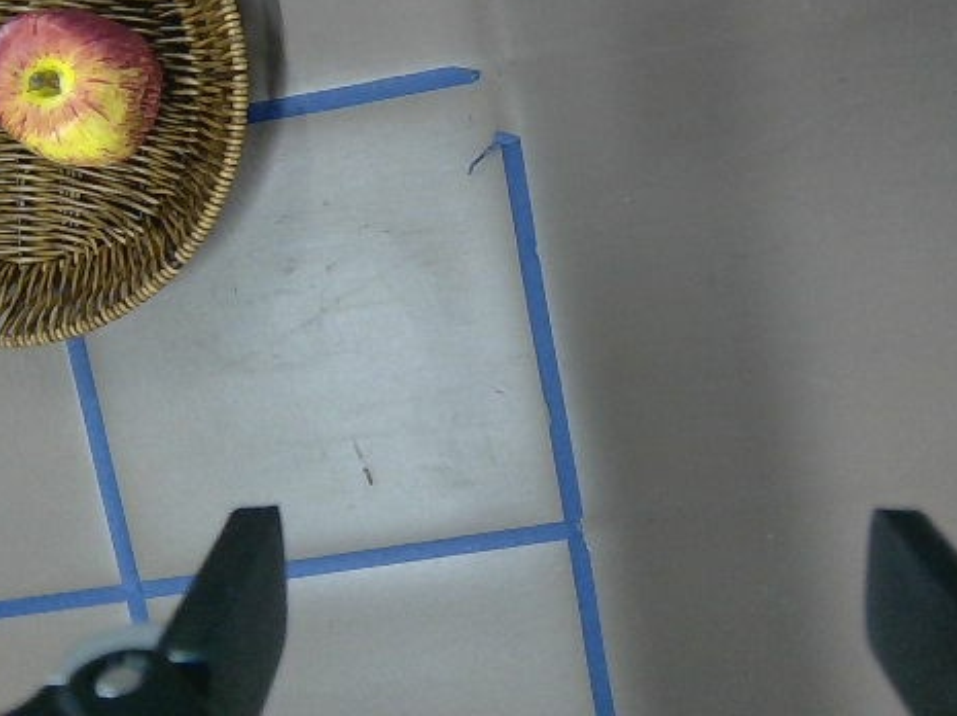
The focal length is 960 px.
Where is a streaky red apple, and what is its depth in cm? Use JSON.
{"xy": [71, 77], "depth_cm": 39.6}
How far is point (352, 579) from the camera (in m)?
0.494
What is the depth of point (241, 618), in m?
0.116
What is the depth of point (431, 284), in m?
0.470
